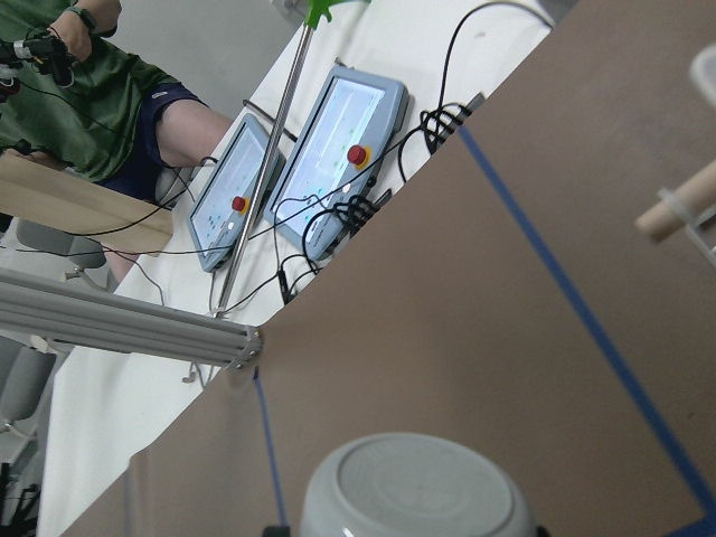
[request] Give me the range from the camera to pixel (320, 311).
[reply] 63.4cm
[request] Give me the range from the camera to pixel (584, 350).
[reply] 39.0cm
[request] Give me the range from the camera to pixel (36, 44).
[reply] 104.5cm
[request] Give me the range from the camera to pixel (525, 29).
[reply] 65.3cm
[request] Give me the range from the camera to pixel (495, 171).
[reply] 49.7cm
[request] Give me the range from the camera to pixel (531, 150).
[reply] 47.3cm
